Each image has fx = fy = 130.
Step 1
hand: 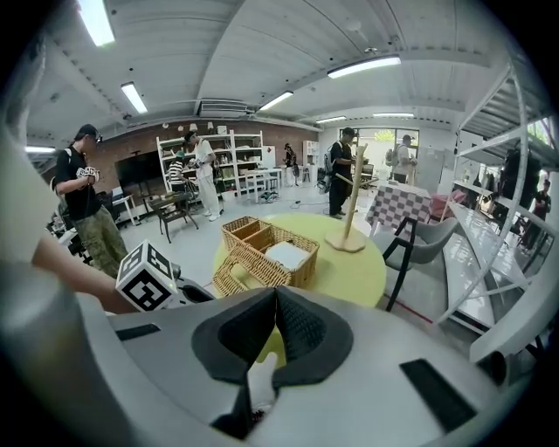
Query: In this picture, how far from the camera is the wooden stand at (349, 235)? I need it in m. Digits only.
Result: 0.49
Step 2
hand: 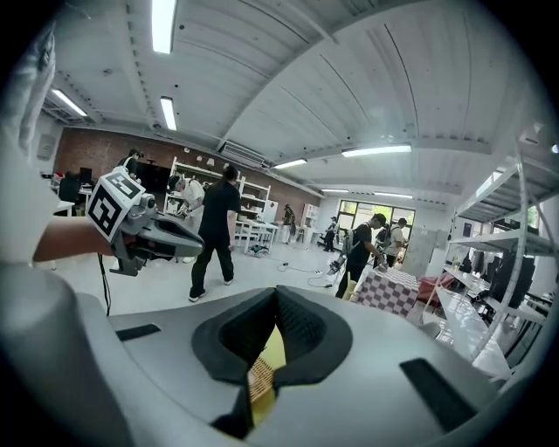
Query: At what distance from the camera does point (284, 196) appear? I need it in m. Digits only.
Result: 5.35
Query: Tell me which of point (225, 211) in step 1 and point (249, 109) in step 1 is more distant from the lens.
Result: point (249, 109) in step 1
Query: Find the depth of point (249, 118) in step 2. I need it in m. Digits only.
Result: 2.27
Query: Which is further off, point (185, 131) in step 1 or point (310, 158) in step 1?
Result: point (310, 158) in step 1
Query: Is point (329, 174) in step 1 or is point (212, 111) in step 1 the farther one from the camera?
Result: point (212, 111) in step 1
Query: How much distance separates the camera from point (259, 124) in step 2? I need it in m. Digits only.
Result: 2.41
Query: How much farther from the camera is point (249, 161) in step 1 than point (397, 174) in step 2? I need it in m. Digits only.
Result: 1.26
